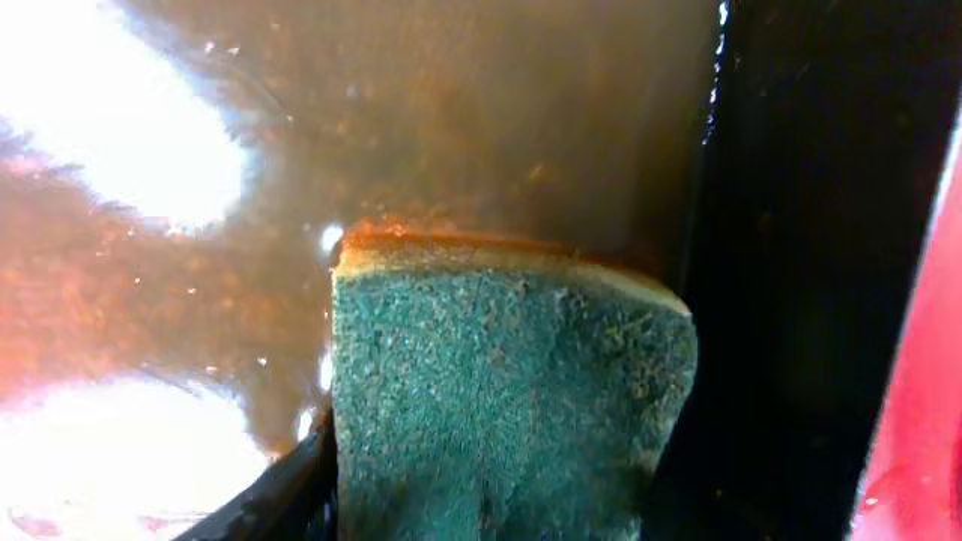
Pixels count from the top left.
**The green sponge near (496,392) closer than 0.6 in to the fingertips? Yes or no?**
no

